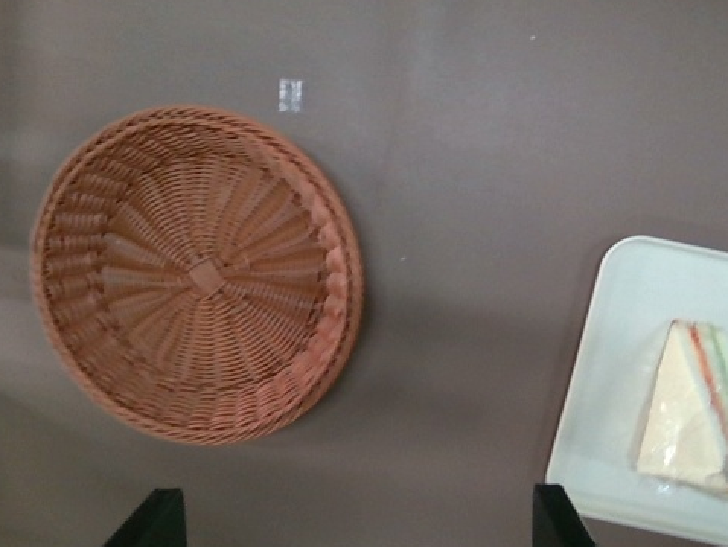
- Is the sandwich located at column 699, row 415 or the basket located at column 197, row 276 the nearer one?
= sandwich
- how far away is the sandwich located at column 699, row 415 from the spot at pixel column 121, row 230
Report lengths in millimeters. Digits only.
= 536
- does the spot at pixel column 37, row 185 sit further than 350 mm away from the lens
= Yes
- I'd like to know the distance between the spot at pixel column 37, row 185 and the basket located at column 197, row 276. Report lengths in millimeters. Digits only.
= 183
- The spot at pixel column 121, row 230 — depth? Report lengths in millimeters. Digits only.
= 566
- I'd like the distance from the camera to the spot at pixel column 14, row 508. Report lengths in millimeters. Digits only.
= 638
